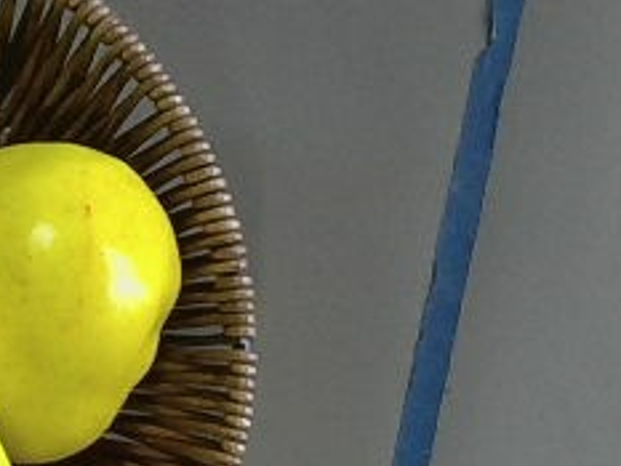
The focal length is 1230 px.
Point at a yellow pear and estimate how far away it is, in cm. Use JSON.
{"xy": [43, 275], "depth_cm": 27.1}
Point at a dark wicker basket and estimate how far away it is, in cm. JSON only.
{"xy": [190, 233], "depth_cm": 30.8}
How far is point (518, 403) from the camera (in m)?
0.346
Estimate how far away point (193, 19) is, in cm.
34.7
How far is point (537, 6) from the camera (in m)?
0.345
